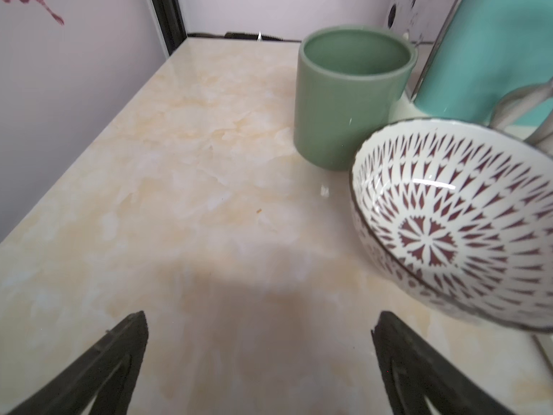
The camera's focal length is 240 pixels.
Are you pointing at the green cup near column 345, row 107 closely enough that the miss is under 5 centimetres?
no
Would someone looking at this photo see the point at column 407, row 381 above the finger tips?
no
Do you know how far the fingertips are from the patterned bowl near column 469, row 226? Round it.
about 14 centimetres
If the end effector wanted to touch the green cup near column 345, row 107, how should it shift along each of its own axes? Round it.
right: 6 centimetres, up: 6 centimetres, forward: 11 centimetres
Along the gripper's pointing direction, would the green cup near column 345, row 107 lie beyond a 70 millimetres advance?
yes
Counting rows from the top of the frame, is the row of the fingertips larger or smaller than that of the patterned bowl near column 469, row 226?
larger
